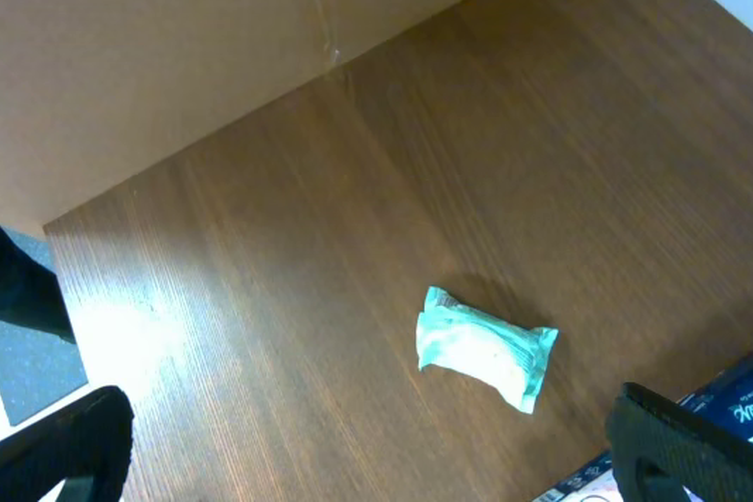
- What is the projected distance from the fingertips to the green packet along the approach direction? Reply in plain English.
- I'd say 0.24 m.
- Compared with the jaws, is the green packet on the left or the right? Reply in plain English.
- Right, as far as I can tell.
